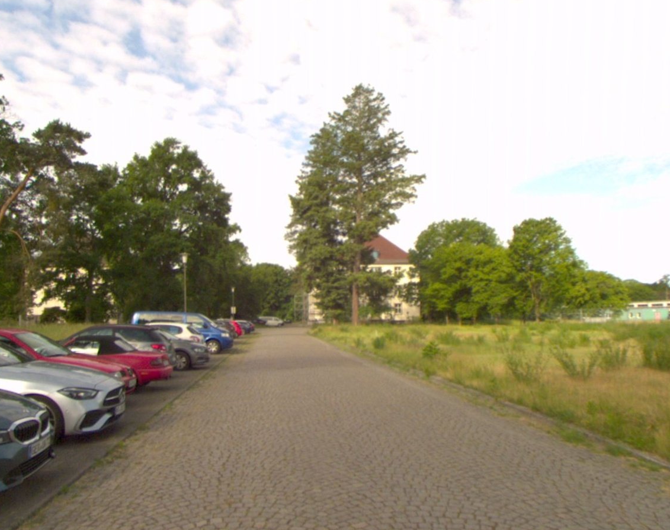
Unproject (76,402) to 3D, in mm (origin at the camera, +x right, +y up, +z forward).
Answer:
(-3282, -1724, 6449)

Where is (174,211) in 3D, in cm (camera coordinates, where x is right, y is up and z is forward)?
(-2125, 682, 7029)

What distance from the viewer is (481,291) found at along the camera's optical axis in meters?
69.2

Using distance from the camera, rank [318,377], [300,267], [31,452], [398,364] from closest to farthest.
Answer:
[31,452]
[318,377]
[398,364]
[300,267]

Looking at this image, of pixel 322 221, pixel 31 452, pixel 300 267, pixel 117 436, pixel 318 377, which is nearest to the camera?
pixel 31 452

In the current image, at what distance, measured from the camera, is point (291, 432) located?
7.57 meters

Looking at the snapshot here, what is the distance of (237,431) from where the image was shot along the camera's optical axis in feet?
25.1

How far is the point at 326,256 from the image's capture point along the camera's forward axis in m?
67.1

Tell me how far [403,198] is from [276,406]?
54842 millimetres

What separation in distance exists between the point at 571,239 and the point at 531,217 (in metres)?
4.56

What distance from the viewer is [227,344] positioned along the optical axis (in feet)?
80.3

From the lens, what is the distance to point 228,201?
248ft

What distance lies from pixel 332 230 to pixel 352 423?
58508 millimetres

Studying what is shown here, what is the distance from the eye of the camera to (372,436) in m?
7.36

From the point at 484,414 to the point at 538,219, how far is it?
174ft

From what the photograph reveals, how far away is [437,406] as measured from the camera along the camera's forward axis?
397 inches

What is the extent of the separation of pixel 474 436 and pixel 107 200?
5892 cm

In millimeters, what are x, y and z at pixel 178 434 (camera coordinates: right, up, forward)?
(-2372, -2540, 7756)

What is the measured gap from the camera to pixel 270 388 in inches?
489

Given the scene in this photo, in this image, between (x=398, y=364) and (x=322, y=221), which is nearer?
(x=398, y=364)

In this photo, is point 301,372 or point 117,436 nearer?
point 117,436

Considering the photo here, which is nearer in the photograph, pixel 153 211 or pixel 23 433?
pixel 23 433

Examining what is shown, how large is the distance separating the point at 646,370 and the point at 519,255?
44.2 m
